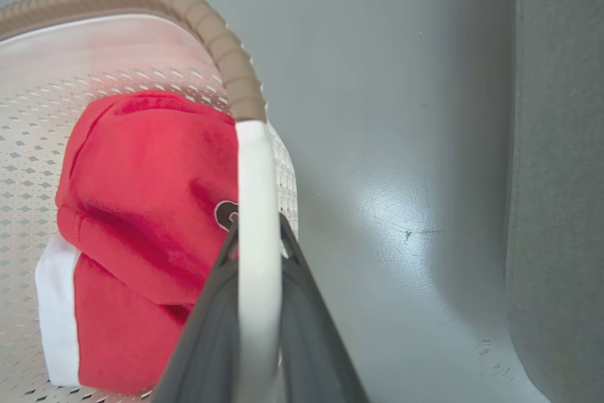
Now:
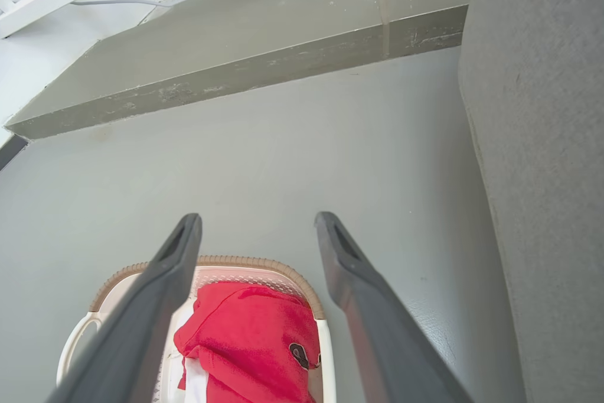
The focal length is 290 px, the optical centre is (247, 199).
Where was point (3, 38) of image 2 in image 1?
out of view
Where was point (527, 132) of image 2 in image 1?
out of view
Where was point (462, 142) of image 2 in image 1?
out of view
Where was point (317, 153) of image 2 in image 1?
out of view
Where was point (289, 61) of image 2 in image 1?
out of view
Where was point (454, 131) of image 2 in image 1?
out of view
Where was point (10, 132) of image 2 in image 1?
out of view
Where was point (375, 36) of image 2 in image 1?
out of view
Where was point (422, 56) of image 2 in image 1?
out of view
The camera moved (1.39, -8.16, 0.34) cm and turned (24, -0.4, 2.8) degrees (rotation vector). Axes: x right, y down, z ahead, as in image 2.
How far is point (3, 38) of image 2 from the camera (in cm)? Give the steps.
Same point in image 1: out of view, so can't triangulate
Depth: about 67.1 cm
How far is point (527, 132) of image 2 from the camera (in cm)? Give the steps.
Same point in image 1: out of view, so can't triangulate
Depth: about 18.4 cm
